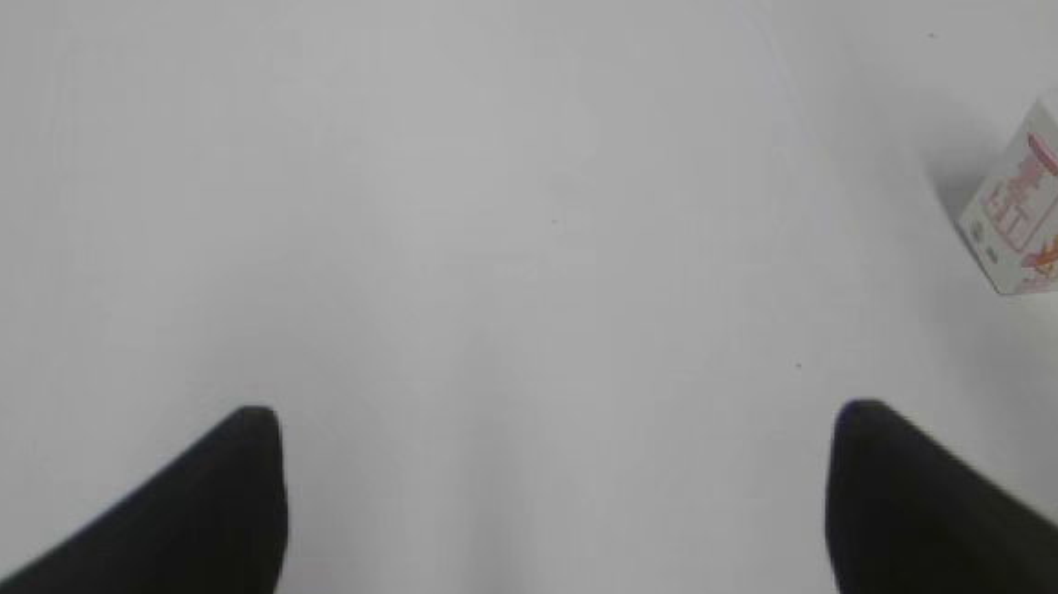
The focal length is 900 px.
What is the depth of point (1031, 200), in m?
0.439
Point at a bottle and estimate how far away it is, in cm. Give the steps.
Pixel: (1040, 224)
Edges: (1041, 98), (1041, 290)
Span in pixels = 290 - 98 = 192 px
Real span ≈ 10.0 cm
Distance from the camera = focal length * real span / span in pixels = 900 * 10.0 / 192 = 46.9 cm
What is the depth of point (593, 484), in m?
0.383
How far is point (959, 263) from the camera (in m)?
0.480
